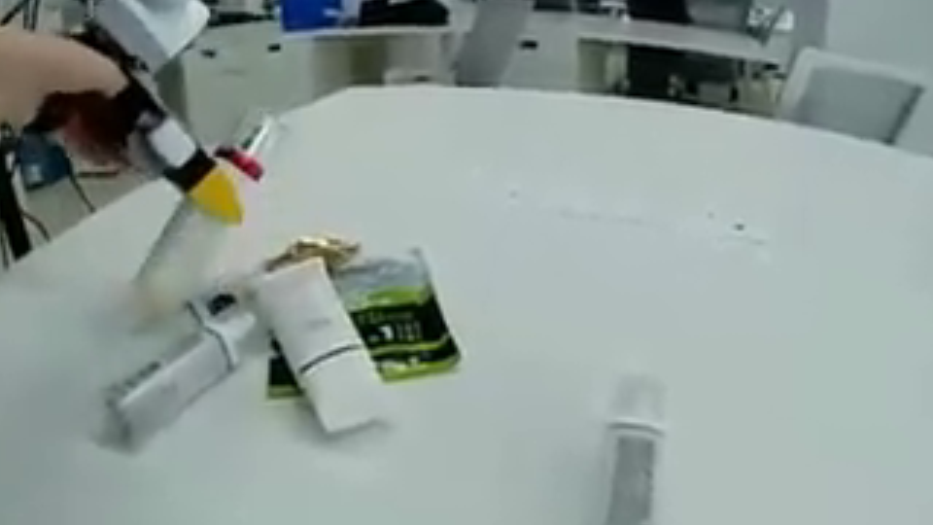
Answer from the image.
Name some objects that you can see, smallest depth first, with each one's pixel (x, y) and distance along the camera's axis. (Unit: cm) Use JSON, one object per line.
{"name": "white squeeze tube", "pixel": [316, 336], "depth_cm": 35.2}
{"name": "green snack packet", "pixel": [392, 301], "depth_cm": 43.2}
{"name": "white office chair", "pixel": [867, 100], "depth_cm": 97.2}

